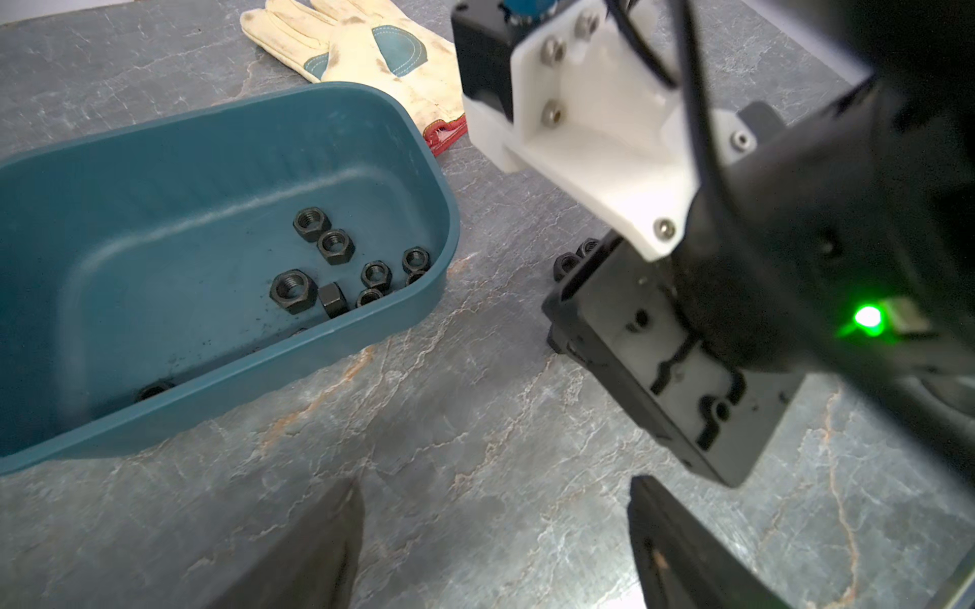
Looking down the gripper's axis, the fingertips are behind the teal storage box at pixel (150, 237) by 16.7 cm.
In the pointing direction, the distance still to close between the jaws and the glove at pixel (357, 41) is 32.4 cm.
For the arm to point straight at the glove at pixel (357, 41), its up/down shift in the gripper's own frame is 14.6 cm up.
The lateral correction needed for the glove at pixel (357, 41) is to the left.
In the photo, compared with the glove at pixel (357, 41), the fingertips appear lower.
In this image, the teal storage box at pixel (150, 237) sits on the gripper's left.
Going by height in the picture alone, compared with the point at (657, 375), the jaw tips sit lower.
